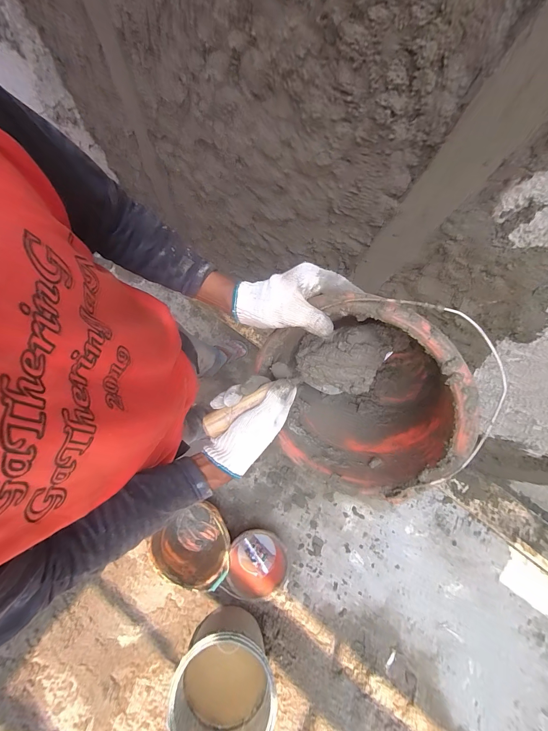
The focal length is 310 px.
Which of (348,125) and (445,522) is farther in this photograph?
(445,522)

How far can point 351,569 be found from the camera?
1310 mm

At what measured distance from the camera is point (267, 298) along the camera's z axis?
0.386 m

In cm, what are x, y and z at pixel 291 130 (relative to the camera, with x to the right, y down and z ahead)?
(3.6, -50.4, 65.1)

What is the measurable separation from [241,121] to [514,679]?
2065mm

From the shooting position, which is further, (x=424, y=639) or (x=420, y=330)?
(x=424, y=639)

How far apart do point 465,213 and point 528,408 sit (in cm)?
65.9

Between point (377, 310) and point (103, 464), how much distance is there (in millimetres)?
341

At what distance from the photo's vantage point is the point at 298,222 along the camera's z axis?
0.864 m

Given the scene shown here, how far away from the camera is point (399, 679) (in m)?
1.197

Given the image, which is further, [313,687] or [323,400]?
[313,687]

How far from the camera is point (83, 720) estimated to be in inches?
44.38

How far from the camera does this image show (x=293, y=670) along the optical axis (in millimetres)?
1159

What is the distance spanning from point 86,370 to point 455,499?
1.550 metres

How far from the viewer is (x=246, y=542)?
127.3 cm

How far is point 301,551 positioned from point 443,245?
4.107ft

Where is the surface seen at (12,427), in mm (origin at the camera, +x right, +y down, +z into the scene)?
(-179, 41, 207)

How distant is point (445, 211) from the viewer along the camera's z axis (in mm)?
582

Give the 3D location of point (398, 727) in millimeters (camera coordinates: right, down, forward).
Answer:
(413, 1206, 1092)

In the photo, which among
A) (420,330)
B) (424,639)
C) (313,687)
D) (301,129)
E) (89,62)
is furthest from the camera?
(424,639)

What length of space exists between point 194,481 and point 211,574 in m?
0.946

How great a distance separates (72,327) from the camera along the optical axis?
0.253 metres

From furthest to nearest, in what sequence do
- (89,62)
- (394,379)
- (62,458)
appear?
1. (89,62)
2. (394,379)
3. (62,458)
